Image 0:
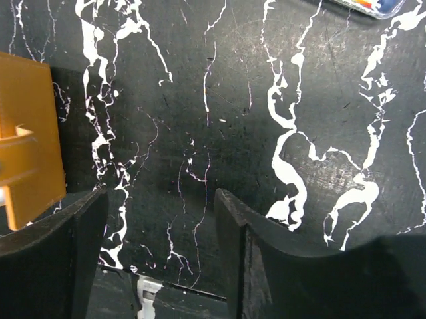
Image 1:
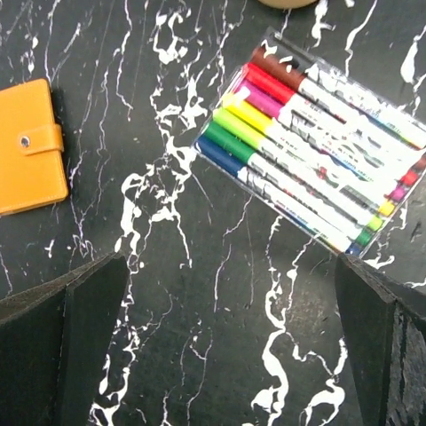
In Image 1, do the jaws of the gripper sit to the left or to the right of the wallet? Right.
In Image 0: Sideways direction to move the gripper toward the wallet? Left.
